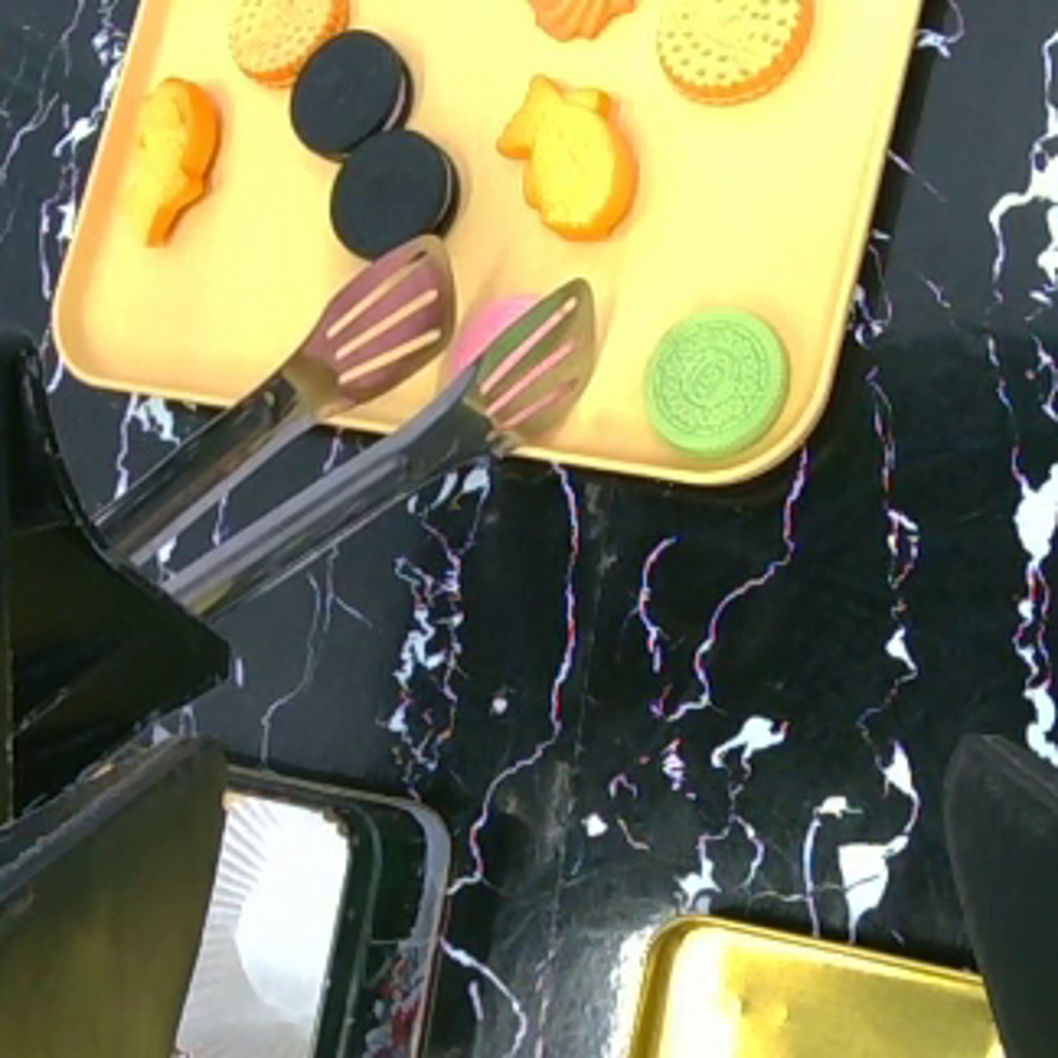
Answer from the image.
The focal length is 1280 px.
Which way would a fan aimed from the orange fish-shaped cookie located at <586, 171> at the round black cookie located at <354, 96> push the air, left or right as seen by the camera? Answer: left
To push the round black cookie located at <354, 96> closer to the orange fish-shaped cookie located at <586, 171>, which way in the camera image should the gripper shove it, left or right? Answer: right
